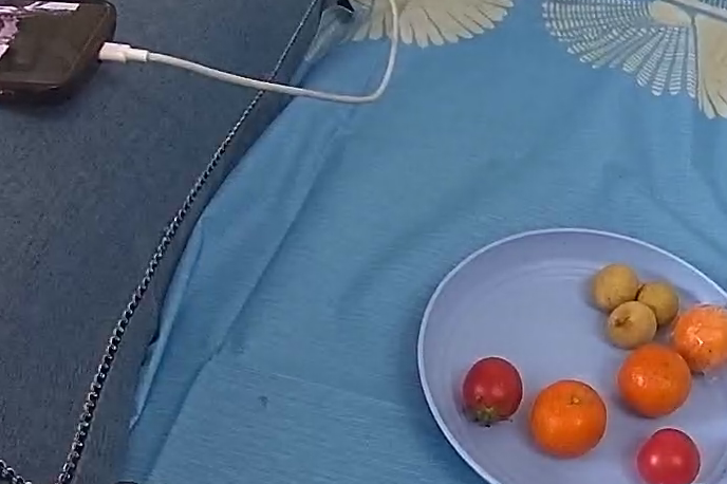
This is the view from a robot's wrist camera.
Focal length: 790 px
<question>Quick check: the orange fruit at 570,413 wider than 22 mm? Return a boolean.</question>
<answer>true</answer>
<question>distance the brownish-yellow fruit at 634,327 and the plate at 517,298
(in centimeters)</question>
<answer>6.7 cm</answer>
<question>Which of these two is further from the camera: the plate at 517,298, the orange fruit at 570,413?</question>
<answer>the plate</answer>
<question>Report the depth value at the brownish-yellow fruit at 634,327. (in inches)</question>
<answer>16.2 in</answer>
